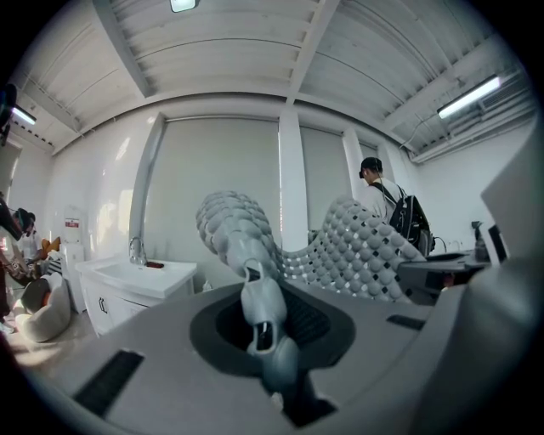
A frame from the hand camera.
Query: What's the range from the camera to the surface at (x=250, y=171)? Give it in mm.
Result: approximately 1319 mm
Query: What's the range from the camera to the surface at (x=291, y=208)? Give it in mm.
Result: approximately 1224 mm
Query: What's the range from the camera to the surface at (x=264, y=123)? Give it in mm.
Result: approximately 1424 mm
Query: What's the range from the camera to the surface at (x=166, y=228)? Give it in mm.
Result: approximately 1076 mm
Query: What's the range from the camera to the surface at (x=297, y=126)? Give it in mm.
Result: approximately 1362 mm
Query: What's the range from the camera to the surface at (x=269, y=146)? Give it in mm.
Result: approximately 1400 mm
